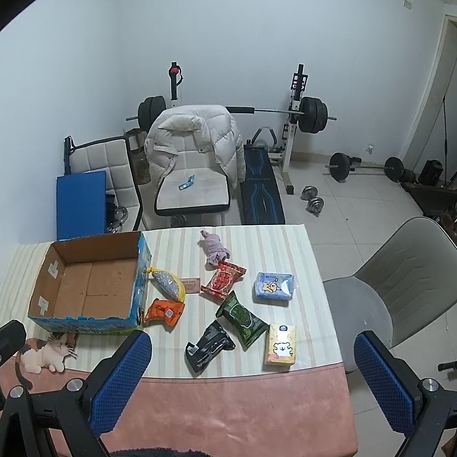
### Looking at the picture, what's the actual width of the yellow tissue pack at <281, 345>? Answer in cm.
6.6 centimetres, roughly.

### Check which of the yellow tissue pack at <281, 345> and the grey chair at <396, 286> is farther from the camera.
I think the grey chair.

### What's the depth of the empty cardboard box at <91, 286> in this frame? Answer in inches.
23.8 inches.

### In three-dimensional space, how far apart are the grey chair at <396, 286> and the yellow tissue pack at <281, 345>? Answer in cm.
Around 66.9 centimetres.

